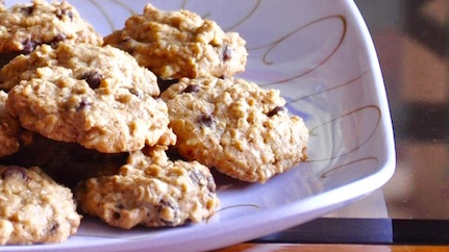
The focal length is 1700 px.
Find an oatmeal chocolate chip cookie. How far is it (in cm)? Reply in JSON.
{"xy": [91, 99], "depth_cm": 50.7}
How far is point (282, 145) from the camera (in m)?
0.526
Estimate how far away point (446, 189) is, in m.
0.536
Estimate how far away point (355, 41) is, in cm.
58.1
